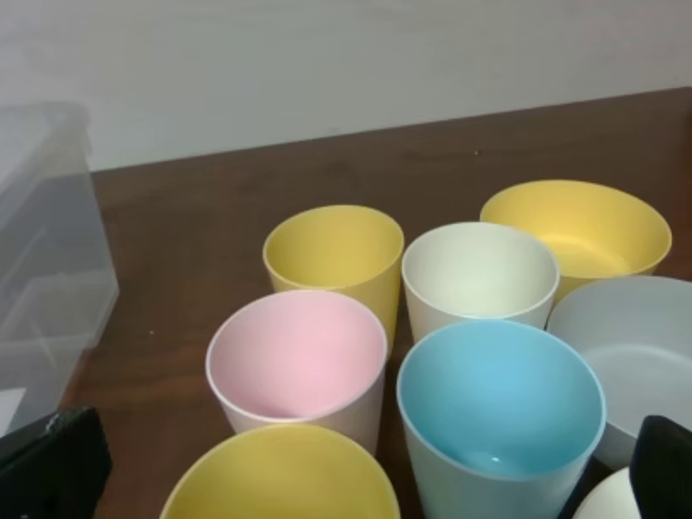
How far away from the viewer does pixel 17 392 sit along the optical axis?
28.7cm

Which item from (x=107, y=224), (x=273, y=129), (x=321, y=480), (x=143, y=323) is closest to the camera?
(x=321, y=480)

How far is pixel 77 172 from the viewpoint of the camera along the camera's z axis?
1.145 ft

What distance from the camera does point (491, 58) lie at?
1.974 feet

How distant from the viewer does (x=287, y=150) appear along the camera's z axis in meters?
0.60

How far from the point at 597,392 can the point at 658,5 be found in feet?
1.92

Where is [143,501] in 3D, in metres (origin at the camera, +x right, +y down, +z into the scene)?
(-0.100, 0.120, 0.275)

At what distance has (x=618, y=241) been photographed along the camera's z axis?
1.282 ft

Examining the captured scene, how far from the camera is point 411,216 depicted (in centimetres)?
47.0

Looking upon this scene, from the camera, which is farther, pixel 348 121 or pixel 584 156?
pixel 348 121

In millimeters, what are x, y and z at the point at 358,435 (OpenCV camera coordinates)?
(5, 72, 226)

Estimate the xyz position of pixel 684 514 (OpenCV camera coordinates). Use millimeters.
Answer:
(48, 36, 77)

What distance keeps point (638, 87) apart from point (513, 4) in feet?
0.67

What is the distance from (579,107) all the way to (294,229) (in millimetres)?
468

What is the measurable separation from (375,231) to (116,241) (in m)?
0.27

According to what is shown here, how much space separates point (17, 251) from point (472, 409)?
0.787 ft

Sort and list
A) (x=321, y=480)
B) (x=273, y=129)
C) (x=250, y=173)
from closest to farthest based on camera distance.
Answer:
(x=321, y=480) < (x=250, y=173) < (x=273, y=129)

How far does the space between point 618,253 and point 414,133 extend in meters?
0.29

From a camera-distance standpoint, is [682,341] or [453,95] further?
[453,95]

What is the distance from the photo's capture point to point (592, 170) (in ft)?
1.68

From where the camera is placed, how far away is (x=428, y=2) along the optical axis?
559 millimetres

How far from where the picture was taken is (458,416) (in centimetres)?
25.9

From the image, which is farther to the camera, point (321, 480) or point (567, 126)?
point (567, 126)
